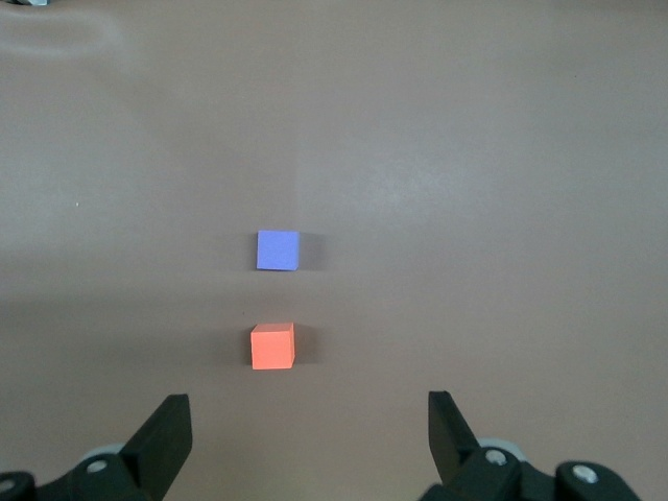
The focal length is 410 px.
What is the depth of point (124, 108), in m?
0.673
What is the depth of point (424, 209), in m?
0.690
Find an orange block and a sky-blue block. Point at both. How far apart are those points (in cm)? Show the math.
Orange block: pixel (272, 339), depth ≈ 64.4 cm
Sky-blue block: pixel (277, 245), depth ≈ 63.1 cm
Offset across the image ≈ 15.0 cm
Depth offset = 64.4 - 63.1 = 1.3 cm
Total distance = √(offset across the image² + depth offset²) = √(15.0² + 1.3²) = 15.1 cm
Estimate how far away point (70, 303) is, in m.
0.698
